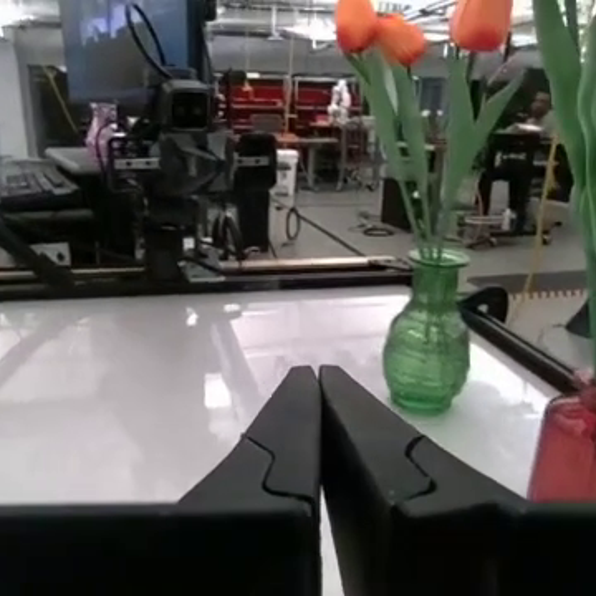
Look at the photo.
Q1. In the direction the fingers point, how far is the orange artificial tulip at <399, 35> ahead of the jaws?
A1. Looks like 36.2 centimetres.

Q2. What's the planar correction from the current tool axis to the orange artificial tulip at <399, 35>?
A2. Aligning the claw with the orange artificial tulip at <399, 35> in the gripper's own frame takes 9.2 centimetres right and 10.3 centimetres up.

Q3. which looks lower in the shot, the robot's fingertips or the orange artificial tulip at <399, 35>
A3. In the shot, the robot's fingertips appear lower than the orange artificial tulip at <399, 35>.

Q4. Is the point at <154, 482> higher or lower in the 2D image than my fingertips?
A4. The point at <154, 482> is lower in the 2D image.

